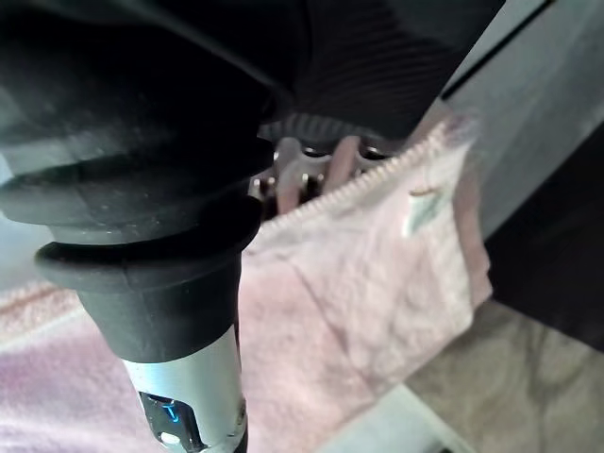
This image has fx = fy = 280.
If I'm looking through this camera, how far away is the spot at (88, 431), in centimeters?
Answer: ~24.5 cm
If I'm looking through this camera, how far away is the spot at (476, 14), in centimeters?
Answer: ~6.3 cm
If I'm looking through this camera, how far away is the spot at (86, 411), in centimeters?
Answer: ~23.8 cm
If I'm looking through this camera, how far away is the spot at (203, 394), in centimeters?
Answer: ~8.8 cm
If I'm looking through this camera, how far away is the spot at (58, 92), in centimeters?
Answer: ~4.0 cm
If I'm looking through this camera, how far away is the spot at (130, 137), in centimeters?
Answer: ~4.7 cm
